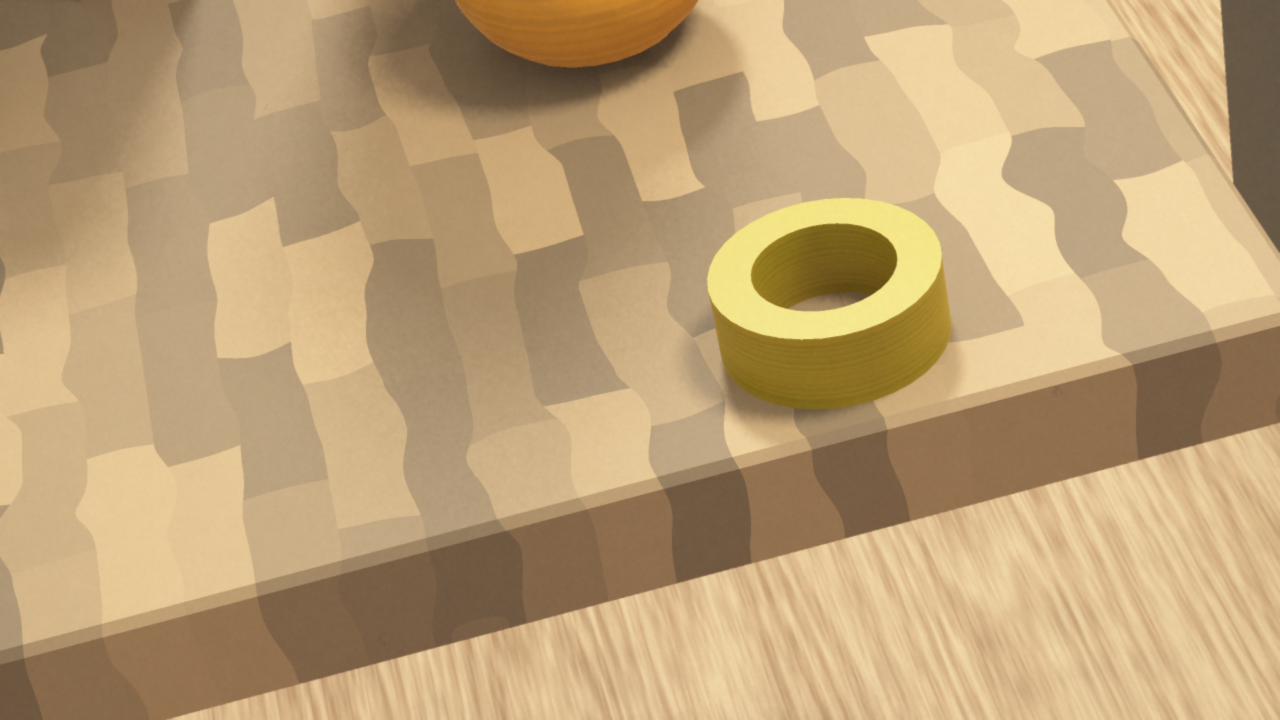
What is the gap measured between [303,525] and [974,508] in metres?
1.138

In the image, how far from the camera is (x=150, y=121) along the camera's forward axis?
2.670ft

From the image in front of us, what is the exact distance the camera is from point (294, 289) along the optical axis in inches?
29.20

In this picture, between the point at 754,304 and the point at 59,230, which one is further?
the point at 59,230

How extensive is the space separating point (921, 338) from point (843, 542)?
1110 mm

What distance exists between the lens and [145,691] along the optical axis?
666mm

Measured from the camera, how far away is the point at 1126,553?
67.94 inches

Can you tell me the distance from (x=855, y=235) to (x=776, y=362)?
42 mm

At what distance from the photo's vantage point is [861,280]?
2.296 ft

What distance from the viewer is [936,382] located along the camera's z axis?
0.672 m

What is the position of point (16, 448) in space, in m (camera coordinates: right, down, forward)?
(-0.141, 0.020, 0.710)

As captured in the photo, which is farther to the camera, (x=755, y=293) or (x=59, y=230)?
(x=59, y=230)

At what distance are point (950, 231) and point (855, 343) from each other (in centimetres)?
6.5

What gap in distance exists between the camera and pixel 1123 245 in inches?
27.54

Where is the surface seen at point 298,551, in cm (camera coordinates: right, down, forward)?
(-7.2, 4.0, 66.4)

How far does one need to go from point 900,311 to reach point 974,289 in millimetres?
39

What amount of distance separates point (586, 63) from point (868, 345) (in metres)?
0.153

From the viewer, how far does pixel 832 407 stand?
671 mm

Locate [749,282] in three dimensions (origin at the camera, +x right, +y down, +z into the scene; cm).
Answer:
(2.4, -1.7, 68.0)

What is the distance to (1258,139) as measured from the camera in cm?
170.7

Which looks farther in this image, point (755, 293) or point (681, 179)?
point (681, 179)
